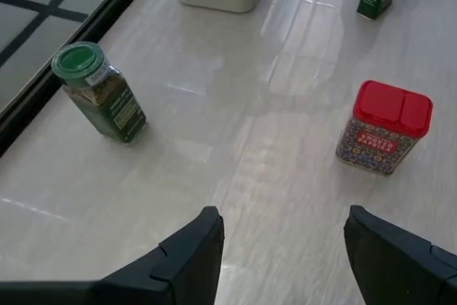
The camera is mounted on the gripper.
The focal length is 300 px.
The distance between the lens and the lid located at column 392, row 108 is 27 cm.
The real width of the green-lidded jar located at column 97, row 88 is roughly 6 cm.
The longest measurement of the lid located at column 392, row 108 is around 7 cm.
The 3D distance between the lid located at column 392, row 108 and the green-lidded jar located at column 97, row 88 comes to 28 cm.
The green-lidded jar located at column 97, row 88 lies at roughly 29 cm from the camera.
